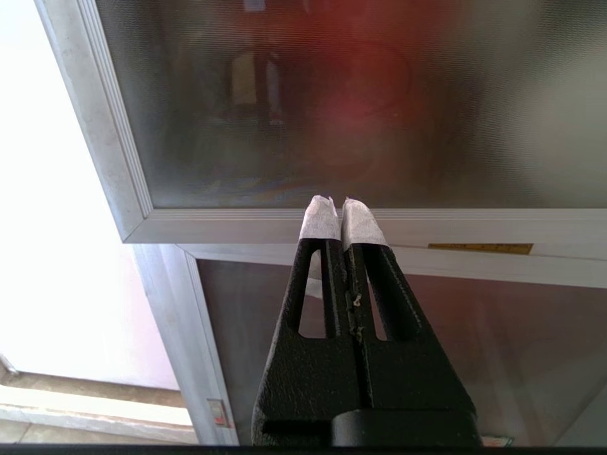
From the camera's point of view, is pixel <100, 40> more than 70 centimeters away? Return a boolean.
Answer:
false
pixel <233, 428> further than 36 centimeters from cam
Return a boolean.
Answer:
true
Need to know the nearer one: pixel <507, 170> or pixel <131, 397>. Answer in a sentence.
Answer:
When pixel <507, 170> and pixel <131, 397> are compared by distance to the camera, the closer is pixel <507, 170>.
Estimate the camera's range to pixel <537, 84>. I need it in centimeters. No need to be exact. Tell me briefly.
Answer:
In camera coordinates, pixel <537, 84> has a depth of 28 centimeters.
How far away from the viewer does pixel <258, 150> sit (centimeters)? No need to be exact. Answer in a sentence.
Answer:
The estimated depth of pixel <258, 150> from the camera is 34 centimeters.
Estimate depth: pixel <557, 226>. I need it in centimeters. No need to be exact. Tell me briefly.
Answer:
In camera coordinates, pixel <557, 226> has a depth of 34 centimeters.
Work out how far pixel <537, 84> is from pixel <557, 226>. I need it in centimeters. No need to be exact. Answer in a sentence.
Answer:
The actual distance between pixel <537, 84> and pixel <557, 226> is close to 12 centimeters.
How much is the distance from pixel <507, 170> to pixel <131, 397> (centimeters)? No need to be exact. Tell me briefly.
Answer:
Pixel <507, 170> and pixel <131, 397> sit about 106 centimeters from each other.
